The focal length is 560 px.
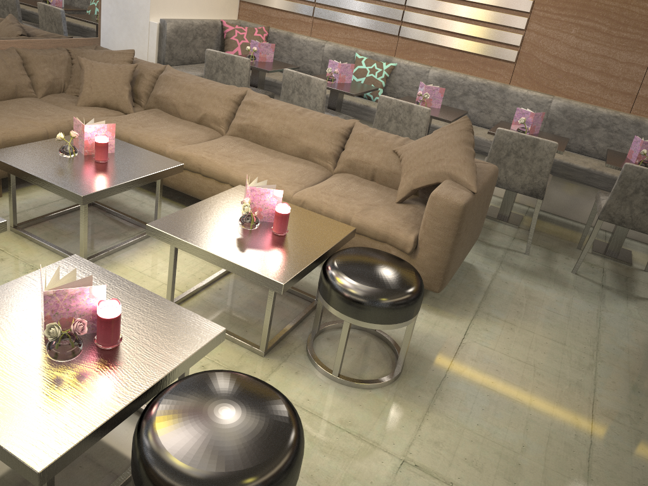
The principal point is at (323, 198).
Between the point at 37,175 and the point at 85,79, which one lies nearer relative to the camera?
the point at 37,175

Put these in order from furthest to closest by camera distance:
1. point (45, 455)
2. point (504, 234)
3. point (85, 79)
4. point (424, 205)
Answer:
point (504, 234)
point (85, 79)
point (424, 205)
point (45, 455)

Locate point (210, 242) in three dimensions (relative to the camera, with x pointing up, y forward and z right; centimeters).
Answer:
(-17, 222, -45)

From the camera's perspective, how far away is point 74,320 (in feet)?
5.12

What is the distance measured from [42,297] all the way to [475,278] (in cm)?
235

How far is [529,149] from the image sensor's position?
11.3 ft

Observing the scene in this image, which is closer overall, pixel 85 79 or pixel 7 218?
pixel 7 218

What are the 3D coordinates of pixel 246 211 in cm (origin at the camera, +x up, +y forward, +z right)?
(-5, 232, -32)

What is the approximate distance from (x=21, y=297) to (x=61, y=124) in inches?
73.8

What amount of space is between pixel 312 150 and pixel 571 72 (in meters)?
2.54

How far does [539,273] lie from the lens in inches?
135

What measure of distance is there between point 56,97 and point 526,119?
3209 millimetres

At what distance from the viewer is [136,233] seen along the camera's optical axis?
303 cm

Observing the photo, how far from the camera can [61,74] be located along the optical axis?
3771mm

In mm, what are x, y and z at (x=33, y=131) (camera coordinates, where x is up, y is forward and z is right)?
(380, 3140, -1632)

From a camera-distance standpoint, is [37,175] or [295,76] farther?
[295,76]

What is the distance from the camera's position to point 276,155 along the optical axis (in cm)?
339

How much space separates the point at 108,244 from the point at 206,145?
0.82m

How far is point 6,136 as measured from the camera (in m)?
3.00

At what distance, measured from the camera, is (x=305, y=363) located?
2.28m

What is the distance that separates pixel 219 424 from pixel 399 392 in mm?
1069

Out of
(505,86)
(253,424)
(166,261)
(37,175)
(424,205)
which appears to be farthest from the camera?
(505,86)

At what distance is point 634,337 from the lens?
2923mm
